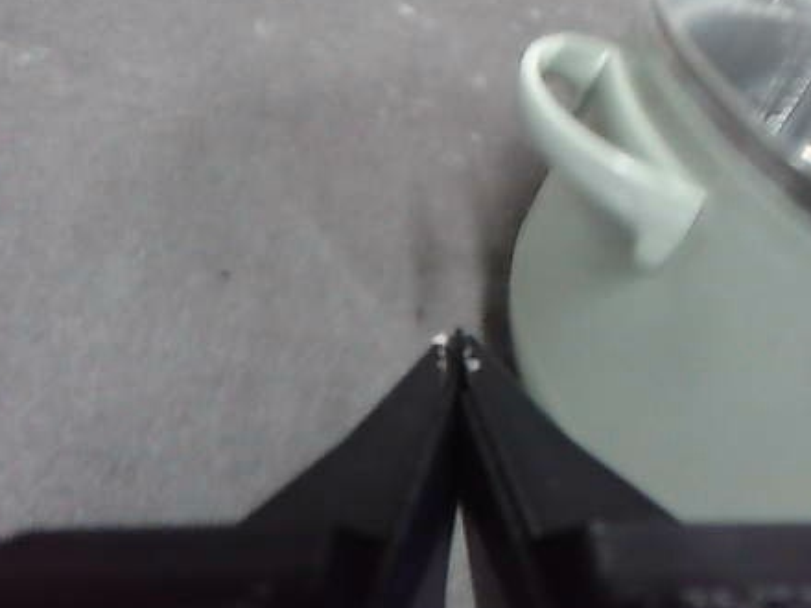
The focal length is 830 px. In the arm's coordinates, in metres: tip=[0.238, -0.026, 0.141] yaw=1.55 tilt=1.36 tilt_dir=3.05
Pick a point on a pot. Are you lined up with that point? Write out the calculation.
Pot: at (771, 260)
Where the gripper would land if lowered vertically: below the image
Gap right in the image ≈ 0.076 m
Gap up in the image ≈ 0.066 m
Image right, in the arm's axes = (cos(yaw), sin(yaw)) = (cos(1.55), sin(1.55)) = (0.021, 1.000)
Image up, in the arm's axes = (-sin(yaw), cos(yaw)) = (-1.000, 0.021)
Move = gap right × image right + gap up × image up = 0.076 × (0.021, 1.000) + 0.066 × (-1.000, 0.021) = (-0.064, 0.077) m
Goal = tip + move = (0.238, -0.026) + (-0.064, 0.077) = (0.174, 0.051) m
Distance to move = √((-0.064)² + 0.077²) = 0.100 m
Lined up (within 0.02 m)? 0.100 ≥ 0.02, so no
